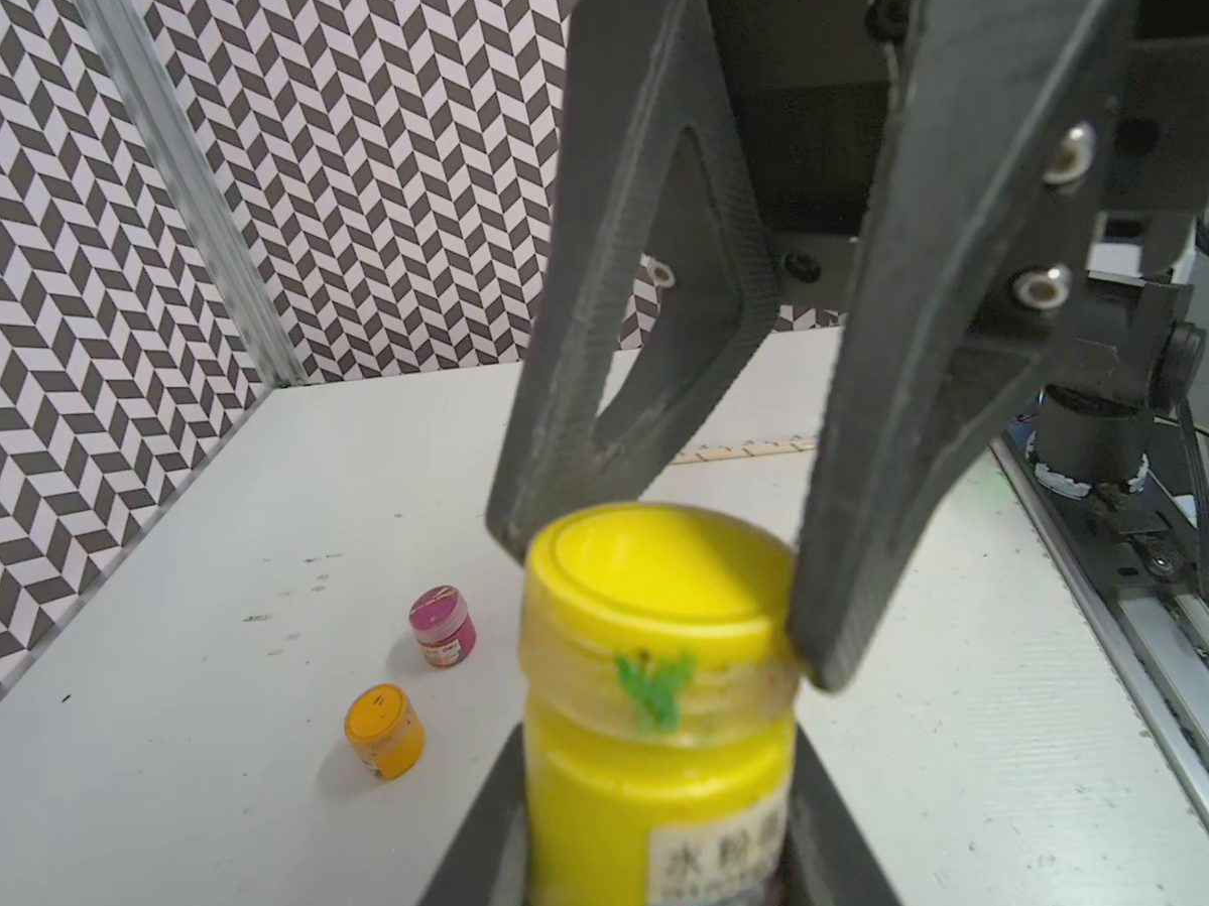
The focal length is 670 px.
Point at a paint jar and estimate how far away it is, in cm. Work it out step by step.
Location: (654, 654)
Edges: (525, 708), (793, 708)
Size in pixels = 793 - 525 = 268 px
True size ~ 2.9 cm
Distance = focal length * true size / size in pixels = 670 * 2.9 / 268 = 7.2 cm
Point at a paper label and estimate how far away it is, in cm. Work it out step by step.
Location: (715, 860)
Edges: (647, 849), (781, 849)
Size in pixels = 781 - 647 = 134 px
True size ~ 1.4 cm
Distance = focal length * true size / size in pixels = 670 * 1.4 / 134 = 7.0 cm
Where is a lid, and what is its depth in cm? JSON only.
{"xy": [378, 708], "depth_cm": 37.2}
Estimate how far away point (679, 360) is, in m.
0.13
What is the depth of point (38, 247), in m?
0.54
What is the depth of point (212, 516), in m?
0.61
